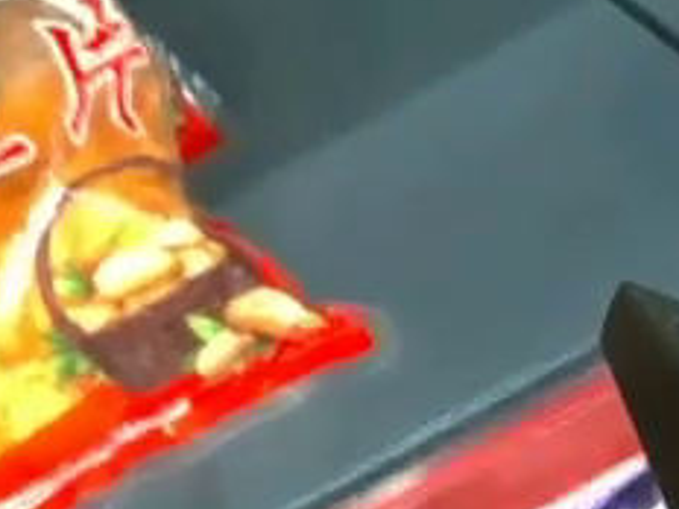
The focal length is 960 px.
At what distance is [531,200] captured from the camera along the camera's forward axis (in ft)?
1.212

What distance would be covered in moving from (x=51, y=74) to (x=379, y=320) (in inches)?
5.50

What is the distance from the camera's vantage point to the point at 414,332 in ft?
1.128

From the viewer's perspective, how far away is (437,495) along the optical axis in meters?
0.315

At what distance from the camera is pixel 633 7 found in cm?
42.0

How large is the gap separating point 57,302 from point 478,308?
0.143 metres

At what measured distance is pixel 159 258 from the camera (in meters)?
0.304

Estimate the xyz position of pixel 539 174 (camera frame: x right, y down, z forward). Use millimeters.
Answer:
(70, -28, 377)

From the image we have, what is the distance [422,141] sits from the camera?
1.302ft

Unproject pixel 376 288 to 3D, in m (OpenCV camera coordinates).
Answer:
(0.011, 0.013, 0.358)

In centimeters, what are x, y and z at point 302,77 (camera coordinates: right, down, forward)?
(-1.8, -7.6, 43.3)

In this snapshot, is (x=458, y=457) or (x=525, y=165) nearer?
(x=458, y=457)

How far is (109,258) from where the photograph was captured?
0.984ft

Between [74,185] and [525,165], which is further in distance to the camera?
[525,165]

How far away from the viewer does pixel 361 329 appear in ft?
1.125

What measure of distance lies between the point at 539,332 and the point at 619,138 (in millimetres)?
87

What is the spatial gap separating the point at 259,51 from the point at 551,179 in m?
0.149

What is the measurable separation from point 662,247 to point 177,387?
0.168 meters

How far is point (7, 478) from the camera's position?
1.019 feet

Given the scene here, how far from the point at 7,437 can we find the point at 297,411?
3.87 inches
